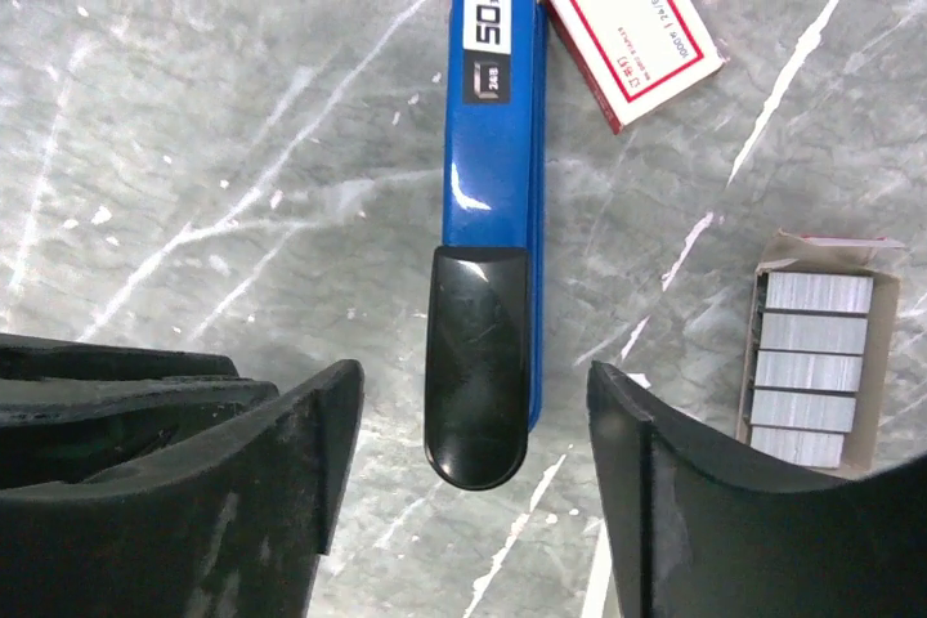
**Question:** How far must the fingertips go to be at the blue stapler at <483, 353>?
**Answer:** 9 mm.

